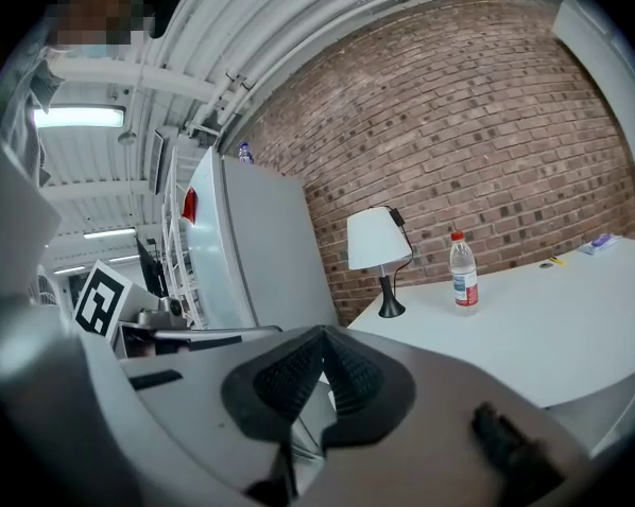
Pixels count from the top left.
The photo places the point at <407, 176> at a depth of 665 millimetres.
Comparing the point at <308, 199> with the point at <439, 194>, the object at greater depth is the point at <308, 199>.
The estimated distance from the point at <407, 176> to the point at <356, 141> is 359 millimetres.
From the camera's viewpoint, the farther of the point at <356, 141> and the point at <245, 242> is the point at <356, 141>.
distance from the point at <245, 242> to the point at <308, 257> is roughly 370 millimetres
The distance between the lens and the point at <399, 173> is 682 millimetres.
